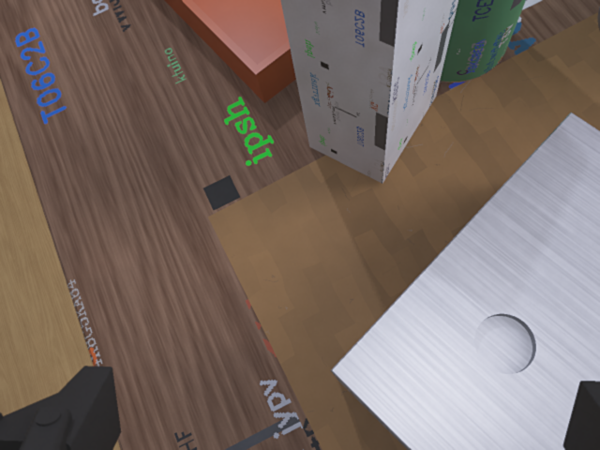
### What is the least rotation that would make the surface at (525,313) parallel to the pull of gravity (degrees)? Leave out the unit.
90

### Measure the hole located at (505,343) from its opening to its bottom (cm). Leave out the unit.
0.5

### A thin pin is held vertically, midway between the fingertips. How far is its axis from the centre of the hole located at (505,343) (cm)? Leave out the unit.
6.2

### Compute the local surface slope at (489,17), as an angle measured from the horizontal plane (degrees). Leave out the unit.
90

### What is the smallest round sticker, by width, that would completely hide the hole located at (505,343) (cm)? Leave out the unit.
2.2

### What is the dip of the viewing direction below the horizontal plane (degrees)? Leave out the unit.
69

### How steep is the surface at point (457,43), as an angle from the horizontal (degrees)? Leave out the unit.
90

